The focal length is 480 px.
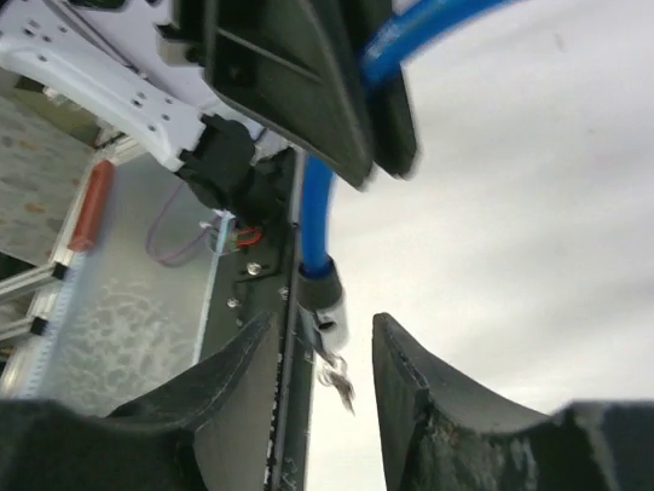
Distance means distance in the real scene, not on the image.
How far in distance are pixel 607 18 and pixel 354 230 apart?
0.342 meters

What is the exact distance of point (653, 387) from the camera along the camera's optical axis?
0.317 metres

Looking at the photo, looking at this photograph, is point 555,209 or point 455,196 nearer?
point 555,209

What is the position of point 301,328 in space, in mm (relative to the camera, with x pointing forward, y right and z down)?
(506, -27, 89)

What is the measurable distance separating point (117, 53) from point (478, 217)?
0.633 metres

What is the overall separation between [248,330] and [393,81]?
0.088 m

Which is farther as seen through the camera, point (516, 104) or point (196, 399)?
point (516, 104)

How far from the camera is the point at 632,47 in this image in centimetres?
46.2

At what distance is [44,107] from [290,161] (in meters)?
2.244

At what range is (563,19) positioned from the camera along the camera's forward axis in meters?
0.526

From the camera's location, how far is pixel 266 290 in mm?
555

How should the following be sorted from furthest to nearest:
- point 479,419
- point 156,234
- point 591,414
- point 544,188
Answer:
point 156,234 > point 544,188 > point 479,419 > point 591,414

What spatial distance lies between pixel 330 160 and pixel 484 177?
35.6cm

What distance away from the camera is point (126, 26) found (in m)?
0.735

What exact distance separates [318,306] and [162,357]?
0.431m

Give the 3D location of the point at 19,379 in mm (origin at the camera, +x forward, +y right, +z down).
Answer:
(751, -498, 217)

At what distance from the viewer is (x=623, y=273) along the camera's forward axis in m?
0.364

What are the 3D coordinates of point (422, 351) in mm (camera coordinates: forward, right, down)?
(108, 22, 24)

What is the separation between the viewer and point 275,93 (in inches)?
6.90

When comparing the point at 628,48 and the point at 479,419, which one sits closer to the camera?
the point at 479,419

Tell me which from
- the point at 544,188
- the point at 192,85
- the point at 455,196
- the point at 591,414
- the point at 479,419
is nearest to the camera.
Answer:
the point at 591,414

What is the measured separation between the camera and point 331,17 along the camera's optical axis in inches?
5.72

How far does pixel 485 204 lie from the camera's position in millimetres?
461
